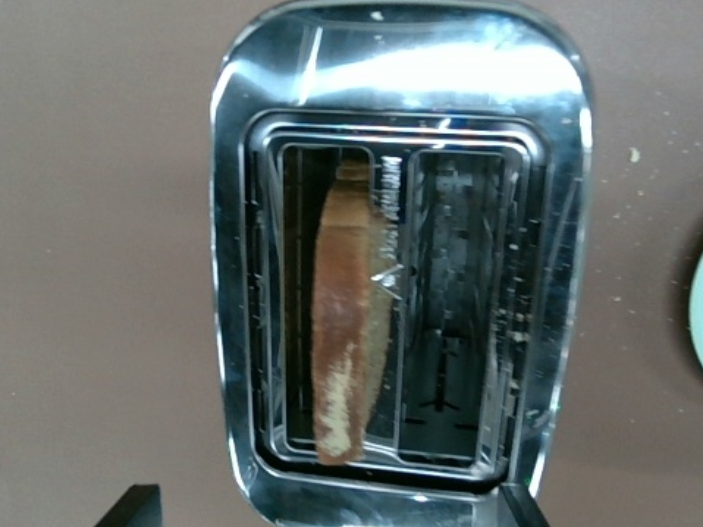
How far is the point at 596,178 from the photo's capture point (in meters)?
0.38

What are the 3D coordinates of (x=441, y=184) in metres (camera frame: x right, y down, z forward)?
(0.037, -0.032, 0.232)

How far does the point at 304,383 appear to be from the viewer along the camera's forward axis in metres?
0.26

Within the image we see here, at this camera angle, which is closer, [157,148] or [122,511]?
[122,511]

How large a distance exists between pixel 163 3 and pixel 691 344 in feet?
1.45

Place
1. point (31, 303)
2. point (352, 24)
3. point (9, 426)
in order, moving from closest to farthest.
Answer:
point (352, 24), point (31, 303), point (9, 426)

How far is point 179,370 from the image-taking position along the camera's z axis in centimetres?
47.5

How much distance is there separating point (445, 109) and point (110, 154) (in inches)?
12.33

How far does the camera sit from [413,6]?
204 millimetres

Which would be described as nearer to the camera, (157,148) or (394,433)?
(394,433)

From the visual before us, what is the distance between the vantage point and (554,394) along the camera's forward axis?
236 mm

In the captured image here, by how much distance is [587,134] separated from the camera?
206 millimetres

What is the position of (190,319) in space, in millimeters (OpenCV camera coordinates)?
(-130, 45, 460)

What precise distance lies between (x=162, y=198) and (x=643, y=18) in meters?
0.35

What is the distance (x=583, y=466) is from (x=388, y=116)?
1.162 ft

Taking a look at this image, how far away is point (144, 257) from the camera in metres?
0.45

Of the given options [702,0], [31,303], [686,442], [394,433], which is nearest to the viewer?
[394,433]

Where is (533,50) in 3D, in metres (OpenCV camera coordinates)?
(0.064, -0.075, 0.200)

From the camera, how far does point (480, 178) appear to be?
227 mm

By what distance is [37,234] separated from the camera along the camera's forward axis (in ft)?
1.52

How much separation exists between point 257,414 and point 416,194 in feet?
0.40

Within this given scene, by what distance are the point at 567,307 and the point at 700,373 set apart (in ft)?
0.83

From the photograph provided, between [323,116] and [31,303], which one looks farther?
[31,303]
